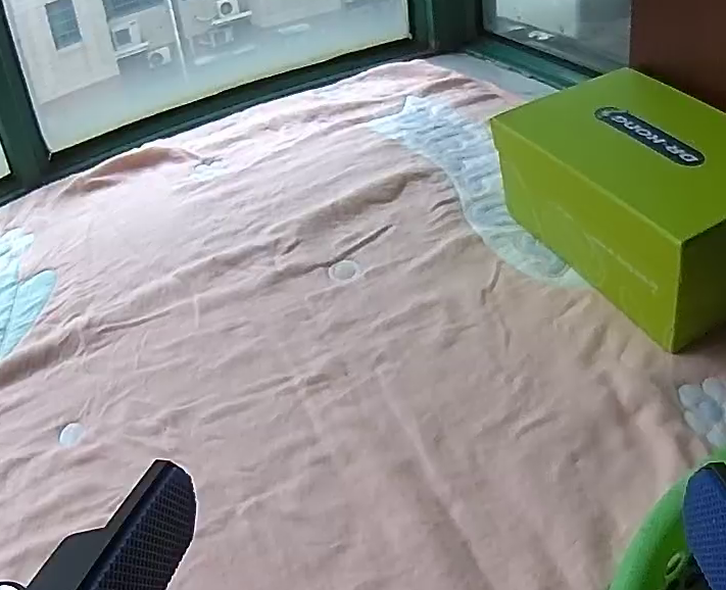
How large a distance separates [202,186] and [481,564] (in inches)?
19.23

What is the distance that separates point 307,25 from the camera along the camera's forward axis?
0.84m

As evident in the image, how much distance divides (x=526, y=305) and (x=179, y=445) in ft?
0.79

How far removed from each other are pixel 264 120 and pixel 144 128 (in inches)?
7.01

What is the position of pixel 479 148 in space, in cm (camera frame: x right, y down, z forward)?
(11.5, -14.7, 61.1)

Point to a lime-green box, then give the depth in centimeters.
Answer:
(655, 198), 33.2 centimeters

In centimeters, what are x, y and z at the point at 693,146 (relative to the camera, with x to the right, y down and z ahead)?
(21.3, -9.8, 36.2)

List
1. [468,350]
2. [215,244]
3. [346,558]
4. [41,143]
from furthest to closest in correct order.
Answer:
[41,143] > [215,244] > [468,350] > [346,558]

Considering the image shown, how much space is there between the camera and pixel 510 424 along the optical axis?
0.34m

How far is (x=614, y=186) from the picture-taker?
351mm

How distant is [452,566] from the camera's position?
27.4 cm

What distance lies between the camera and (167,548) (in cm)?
10.2

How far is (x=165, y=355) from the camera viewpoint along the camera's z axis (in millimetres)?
434

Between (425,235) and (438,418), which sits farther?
(425,235)

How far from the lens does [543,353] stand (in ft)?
1.23

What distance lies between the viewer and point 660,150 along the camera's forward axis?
1.201ft

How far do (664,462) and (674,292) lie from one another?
0.10m

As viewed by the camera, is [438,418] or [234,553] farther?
[438,418]
